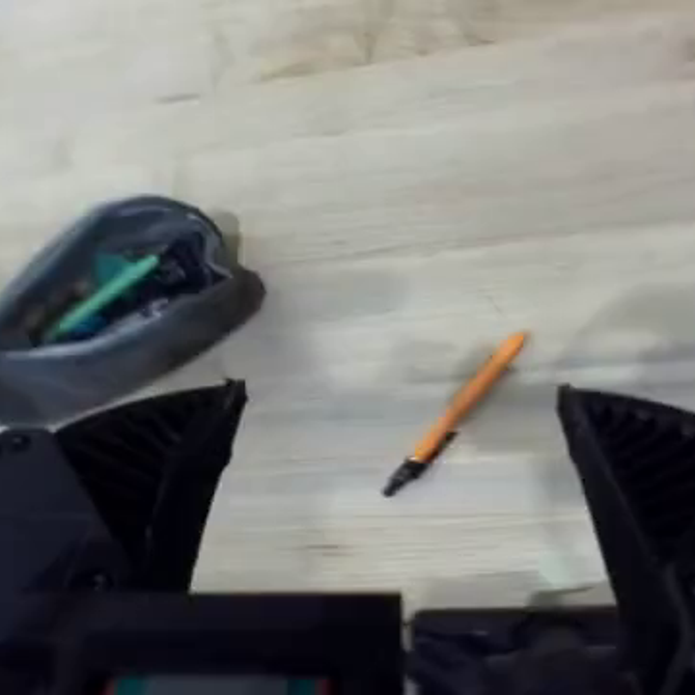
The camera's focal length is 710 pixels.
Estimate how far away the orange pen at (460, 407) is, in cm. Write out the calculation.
Actual span ≈ 14.1 cm
Edge pixels: (391, 495), (519, 333)
Apparent span = sqrt((519 - 391)^2 + (495 - 333)^2) = 206 px
Depth = focal length * actual span / apparent span = 710 * 14.1 / 206 = 48.6 cm
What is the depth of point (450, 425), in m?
0.48
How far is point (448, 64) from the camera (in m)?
0.49
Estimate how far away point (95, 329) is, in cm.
50.2
